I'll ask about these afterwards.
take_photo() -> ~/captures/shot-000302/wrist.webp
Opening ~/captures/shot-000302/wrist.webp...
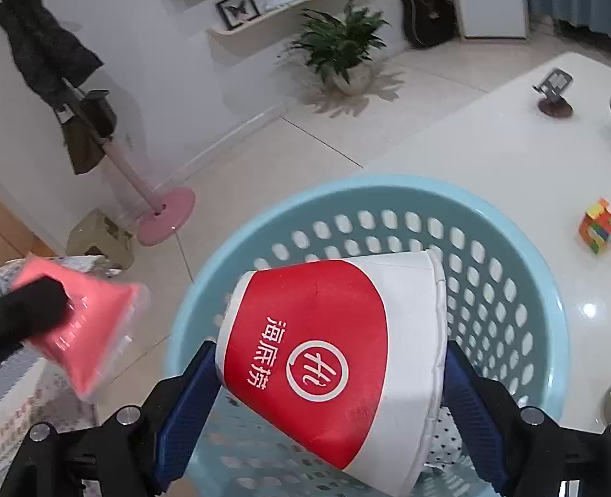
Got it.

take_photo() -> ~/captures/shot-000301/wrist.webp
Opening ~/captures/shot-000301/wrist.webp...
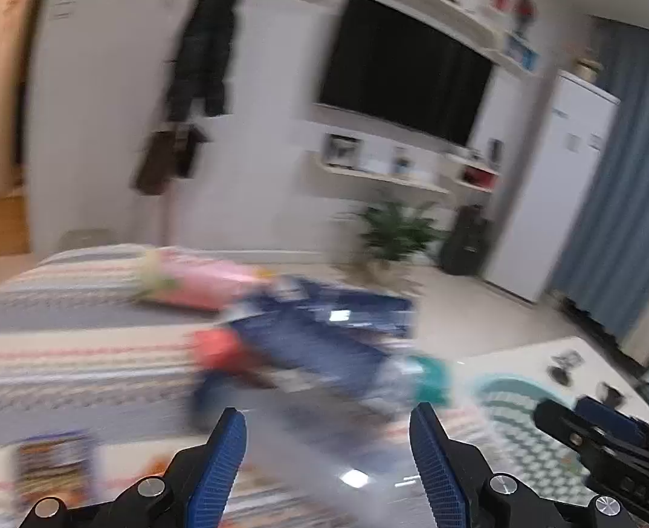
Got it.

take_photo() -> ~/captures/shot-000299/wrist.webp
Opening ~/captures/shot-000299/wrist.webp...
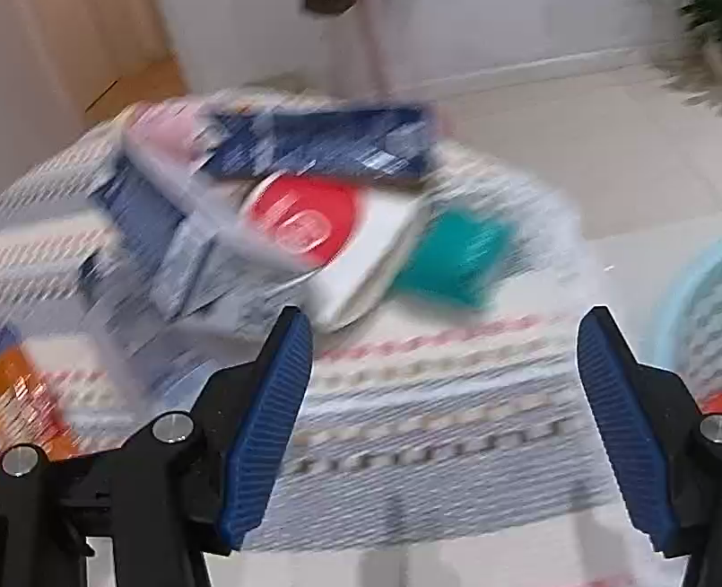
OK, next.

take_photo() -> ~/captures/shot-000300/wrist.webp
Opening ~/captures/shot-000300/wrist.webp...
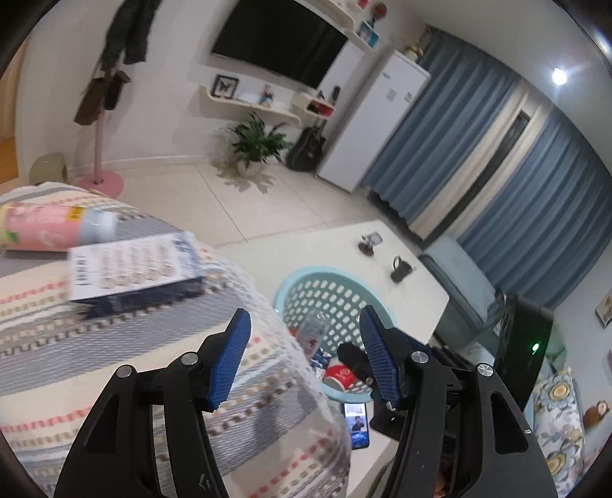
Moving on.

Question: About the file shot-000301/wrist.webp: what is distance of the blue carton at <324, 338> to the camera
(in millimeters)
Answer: About 229 mm from the camera.

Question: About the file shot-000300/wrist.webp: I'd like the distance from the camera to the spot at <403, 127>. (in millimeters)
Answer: I'd estimate 2257 mm.

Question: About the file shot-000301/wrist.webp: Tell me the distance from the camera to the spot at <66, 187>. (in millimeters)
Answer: 1412 mm or so.

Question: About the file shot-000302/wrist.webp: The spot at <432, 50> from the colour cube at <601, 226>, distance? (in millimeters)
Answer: Looks like 1955 mm.

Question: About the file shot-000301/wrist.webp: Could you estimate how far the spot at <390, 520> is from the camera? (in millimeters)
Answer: Depth: 205 mm.

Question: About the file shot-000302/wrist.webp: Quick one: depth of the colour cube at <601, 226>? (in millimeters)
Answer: Close to 349 mm.

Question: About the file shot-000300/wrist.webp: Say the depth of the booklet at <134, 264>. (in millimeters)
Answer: Somewhere near 158 mm.

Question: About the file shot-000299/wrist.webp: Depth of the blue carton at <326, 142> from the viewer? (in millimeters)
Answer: The depth is 279 mm.

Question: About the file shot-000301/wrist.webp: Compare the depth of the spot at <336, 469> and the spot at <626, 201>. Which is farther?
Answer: That would be the spot at <626, 201>.

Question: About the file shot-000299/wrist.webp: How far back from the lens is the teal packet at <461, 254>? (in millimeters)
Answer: 247 mm or so.

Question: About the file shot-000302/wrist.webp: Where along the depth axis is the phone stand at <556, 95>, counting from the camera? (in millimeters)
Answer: The camera is 550 mm from the phone stand at <556, 95>.

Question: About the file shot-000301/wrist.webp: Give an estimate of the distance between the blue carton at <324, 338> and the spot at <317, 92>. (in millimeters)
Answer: 1699 mm or so.

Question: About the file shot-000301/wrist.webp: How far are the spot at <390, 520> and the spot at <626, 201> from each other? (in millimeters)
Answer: Just about 2940 mm.

